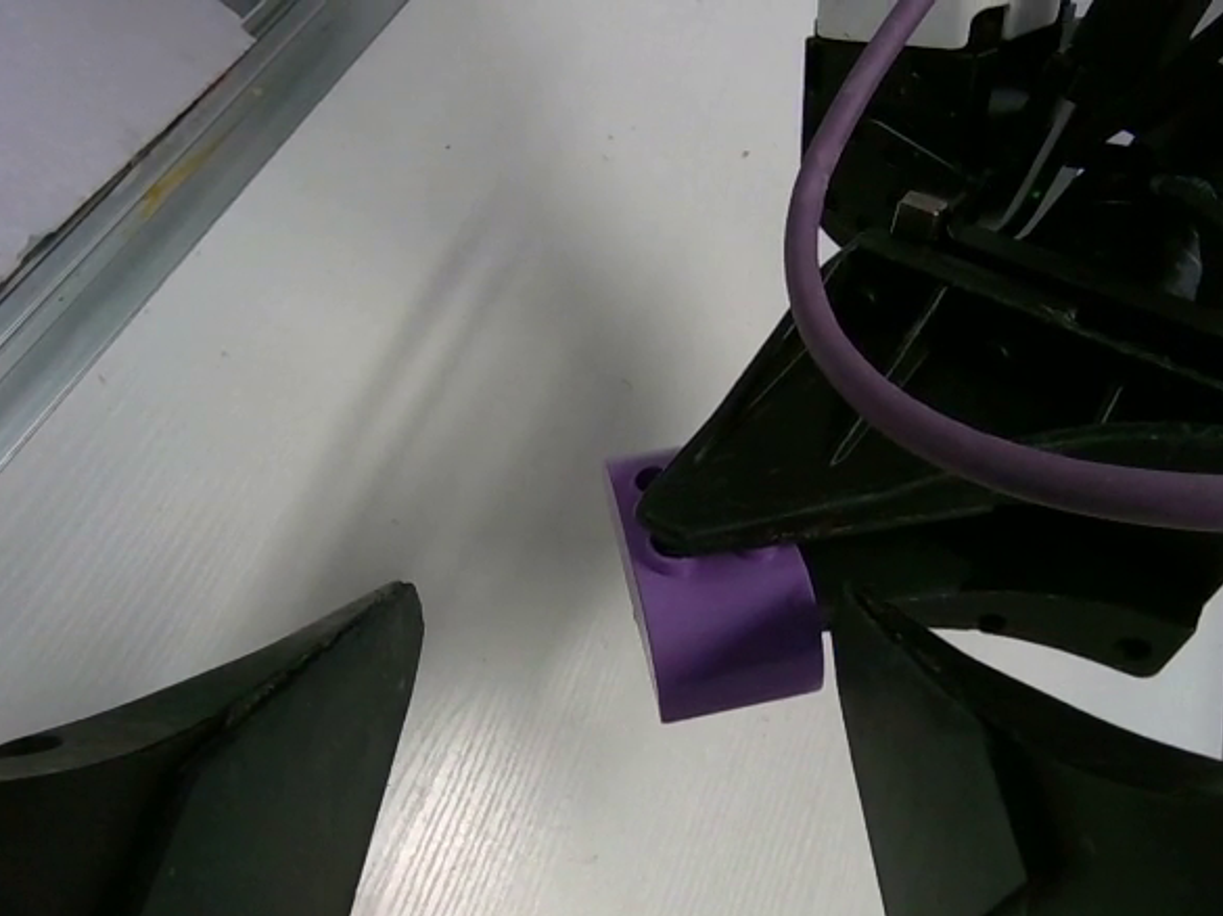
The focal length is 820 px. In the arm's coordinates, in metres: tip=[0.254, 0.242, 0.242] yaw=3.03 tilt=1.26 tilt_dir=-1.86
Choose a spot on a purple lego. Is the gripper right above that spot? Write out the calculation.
Purple lego: pixel (730, 622)
Going straight down, the gripper lands at: (388, 709)
Offset right in the picture ≈ 0.019 m
Offset up in the picture ≈ -0.003 m
Picture right, in the arm's axes = (cos(yaw), sin(yaw)) = (cos(3.03), sin(3.03)) = (-0.994, 0.111)
Picture up, in the arm's axes = (-sin(yaw), cos(yaw)) = (-0.111, -0.994)
Move = offset right × picture right + offset up × picture up = 0.019 × (-0.994, 0.111) + (-0.003) × (-0.111, -0.994) = (-0.019, 0.005) m
New position = tip + move = (0.254, 0.242) + (-0.019, 0.005) = (0.235, 0.247) m
Distance to move = √((-0.019)² + 0.005²) = 0.01965 m
Lined up (within 0.02 m)? 0.01965 < 0.02, so yes
